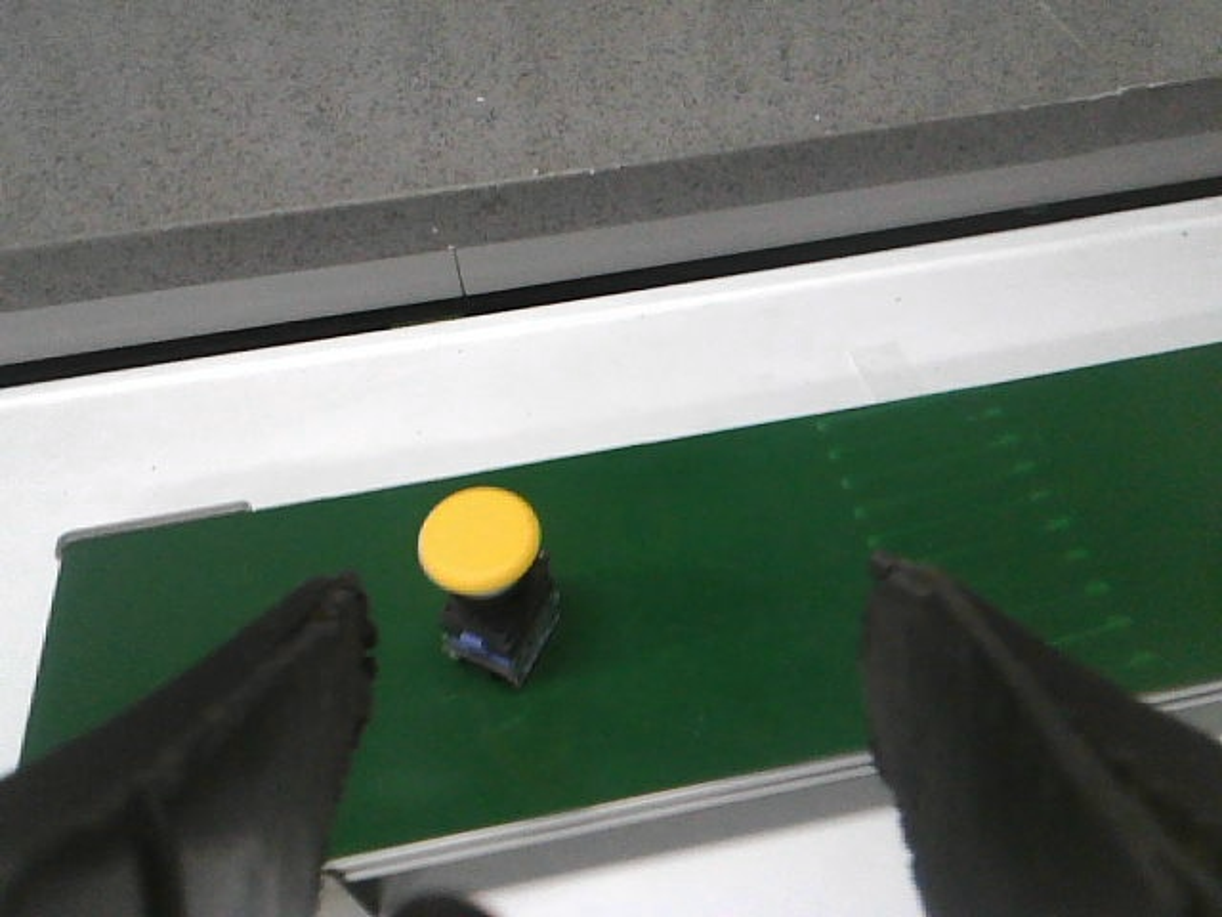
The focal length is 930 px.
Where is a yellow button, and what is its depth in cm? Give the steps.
Position in the image: (482, 535)
Edge pixels: (419, 541), (539, 541)
Apparent size = 539 - 419 = 120 px
Actual size ≈ 3.6 cm
Depth = focal length × actual size / apparent size = 930 × 3.6 / 120 = 27.9 cm
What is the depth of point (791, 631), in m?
0.349
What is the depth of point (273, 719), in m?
0.087
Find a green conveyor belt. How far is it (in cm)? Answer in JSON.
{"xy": [1062, 491], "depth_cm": 38.1}
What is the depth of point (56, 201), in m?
0.487
